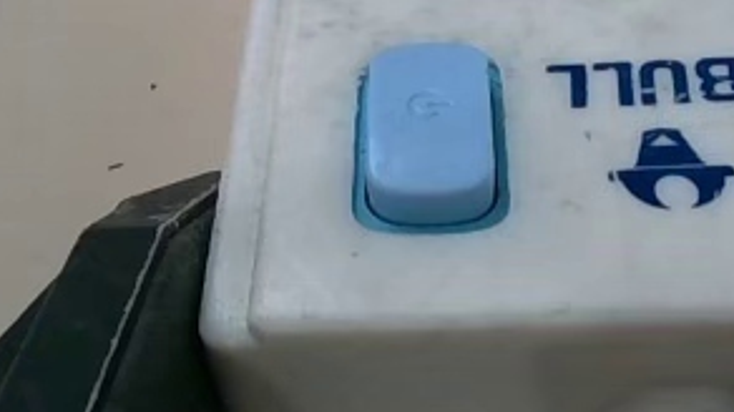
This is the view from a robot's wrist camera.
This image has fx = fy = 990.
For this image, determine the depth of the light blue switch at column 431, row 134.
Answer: ~78 millimeters.
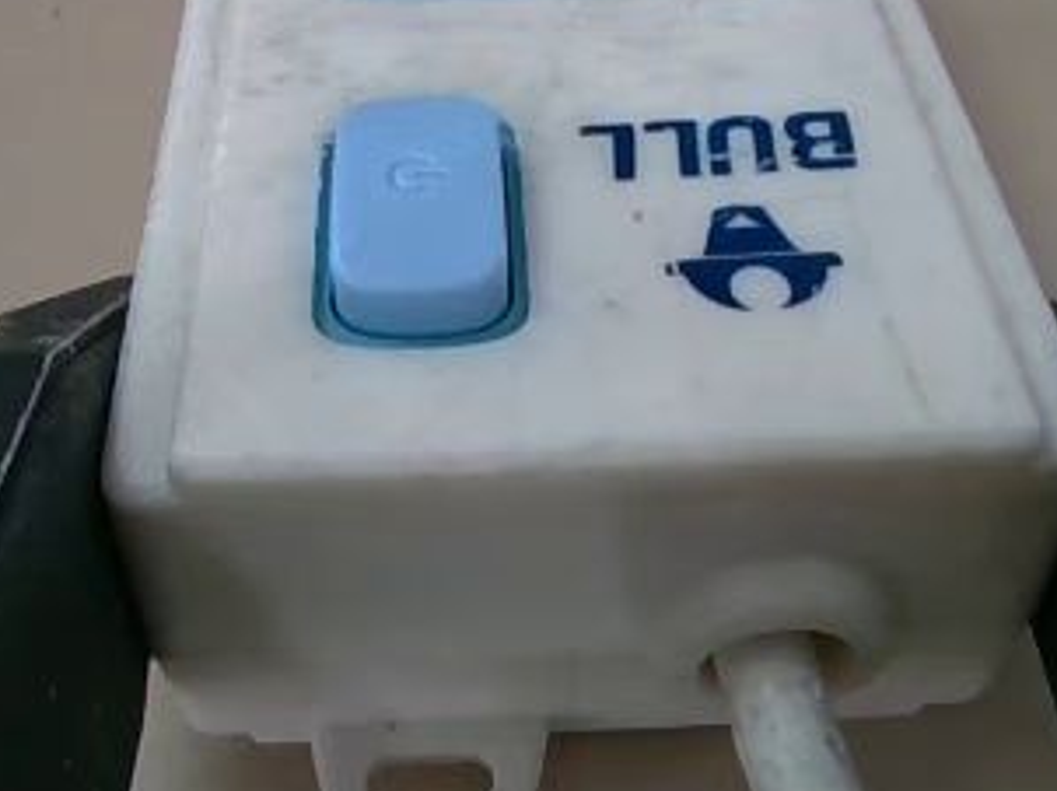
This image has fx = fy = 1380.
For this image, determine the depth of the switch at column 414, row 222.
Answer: ~81 millimeters.
